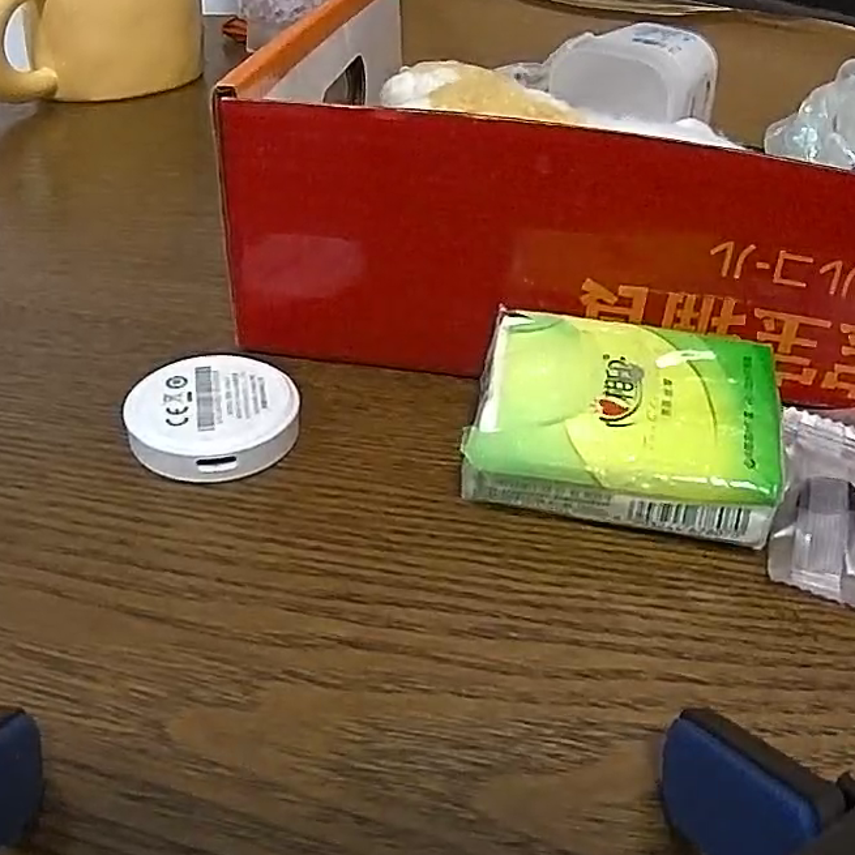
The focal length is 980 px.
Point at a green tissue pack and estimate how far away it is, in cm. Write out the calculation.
Position in the image: (620, 424)
Endpoints: (479, 403), (780, 448)
Apparent size = sqrt((780 - 479)^2 + (448 - 403)^2) = 304 px
True size: about 6.4 cm
Depth = focal length * true size / apparent size = 980 * 6.4 / 304 = 20.6 cm
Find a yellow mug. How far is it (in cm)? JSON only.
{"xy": [112, 12], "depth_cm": 43.2}
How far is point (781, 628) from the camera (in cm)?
17.9
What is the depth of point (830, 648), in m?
0.17
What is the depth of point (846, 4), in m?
0.45
